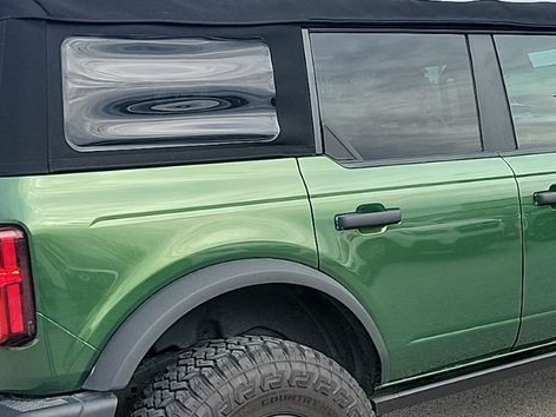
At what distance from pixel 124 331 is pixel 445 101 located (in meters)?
1.58

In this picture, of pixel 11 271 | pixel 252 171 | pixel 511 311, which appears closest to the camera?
pixel 11 271

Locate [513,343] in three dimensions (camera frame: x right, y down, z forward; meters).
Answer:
(0.92, 0.53, 3.38)

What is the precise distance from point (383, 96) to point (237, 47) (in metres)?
0.60

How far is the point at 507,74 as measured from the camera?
3.53 meters

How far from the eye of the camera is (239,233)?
2647 mm

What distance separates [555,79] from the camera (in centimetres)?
370

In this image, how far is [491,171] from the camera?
3270 mm

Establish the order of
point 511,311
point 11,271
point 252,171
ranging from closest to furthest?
point 11,271
point 252,171
point 511,311

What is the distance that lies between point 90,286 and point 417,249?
1163mm

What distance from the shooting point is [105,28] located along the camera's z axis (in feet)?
8.73

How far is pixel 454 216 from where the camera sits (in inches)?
122

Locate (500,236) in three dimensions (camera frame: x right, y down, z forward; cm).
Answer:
(81, 10, 321)

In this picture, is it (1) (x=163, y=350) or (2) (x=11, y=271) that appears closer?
(2) (x=11, y=271)

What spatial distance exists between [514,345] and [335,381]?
40.9 inches

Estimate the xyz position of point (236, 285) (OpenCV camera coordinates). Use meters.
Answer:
(-0.12, 0.23, 2.59)

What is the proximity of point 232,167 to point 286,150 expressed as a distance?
234 mm

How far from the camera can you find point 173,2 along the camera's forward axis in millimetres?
2810

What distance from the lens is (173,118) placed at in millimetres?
2723

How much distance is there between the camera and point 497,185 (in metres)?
3.24

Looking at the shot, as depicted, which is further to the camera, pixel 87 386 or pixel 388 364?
pixel 388 364

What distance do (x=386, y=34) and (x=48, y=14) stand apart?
1.26 metres

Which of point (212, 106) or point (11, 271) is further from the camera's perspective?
point (212, 106)
